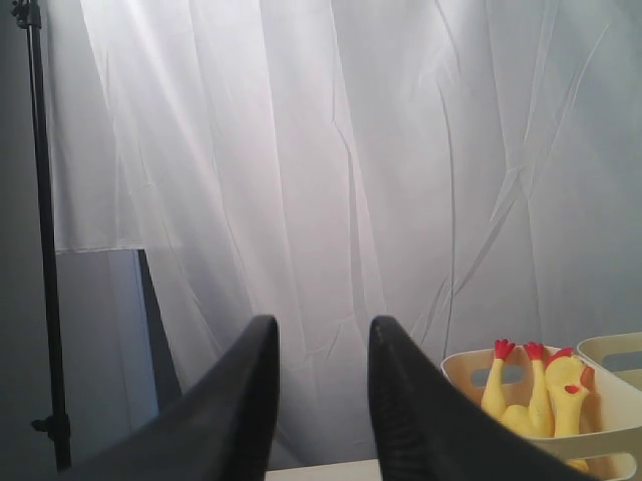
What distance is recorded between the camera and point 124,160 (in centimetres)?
90.7

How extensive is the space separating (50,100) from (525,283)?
86.1cm

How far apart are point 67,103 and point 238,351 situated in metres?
0.915

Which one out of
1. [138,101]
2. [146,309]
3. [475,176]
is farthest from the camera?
[146,309]

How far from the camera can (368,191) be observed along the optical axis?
0.816 meters

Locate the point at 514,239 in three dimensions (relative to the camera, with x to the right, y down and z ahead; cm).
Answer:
(31.7, 3.7, 81.0)

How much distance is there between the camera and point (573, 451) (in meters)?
0.460

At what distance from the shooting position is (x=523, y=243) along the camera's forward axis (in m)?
0.810

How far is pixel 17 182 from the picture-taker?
33.14 inches

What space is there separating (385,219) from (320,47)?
0.297 meters

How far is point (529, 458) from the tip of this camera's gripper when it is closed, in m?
0.061

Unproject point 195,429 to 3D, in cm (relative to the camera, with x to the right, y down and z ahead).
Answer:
(-1.8, 3.0, 7.1)

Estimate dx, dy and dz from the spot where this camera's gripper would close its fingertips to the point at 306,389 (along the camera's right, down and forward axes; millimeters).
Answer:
(-26, 280, 779)

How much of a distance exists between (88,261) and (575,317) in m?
0.952

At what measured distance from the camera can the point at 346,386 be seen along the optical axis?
34.75 inches

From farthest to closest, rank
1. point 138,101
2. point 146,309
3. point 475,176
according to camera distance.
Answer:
point 146,309 → point 138,101 → point 475,176

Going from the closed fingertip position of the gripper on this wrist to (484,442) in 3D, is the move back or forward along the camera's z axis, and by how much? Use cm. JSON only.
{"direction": "back", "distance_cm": 5.2}

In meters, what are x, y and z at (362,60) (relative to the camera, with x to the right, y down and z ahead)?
(0.068, -0.248, 0.784)

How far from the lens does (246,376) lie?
0.284ft

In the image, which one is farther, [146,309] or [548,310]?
[146,309]

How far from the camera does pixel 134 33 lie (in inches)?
33.22

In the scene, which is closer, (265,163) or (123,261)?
(265,163)

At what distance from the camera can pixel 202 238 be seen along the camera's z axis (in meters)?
0.886

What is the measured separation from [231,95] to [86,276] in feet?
1.781

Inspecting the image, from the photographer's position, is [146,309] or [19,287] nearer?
[19,287]

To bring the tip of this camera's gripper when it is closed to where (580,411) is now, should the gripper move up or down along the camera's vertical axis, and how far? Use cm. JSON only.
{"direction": "down", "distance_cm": 19.7}

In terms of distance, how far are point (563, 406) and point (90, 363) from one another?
950mm
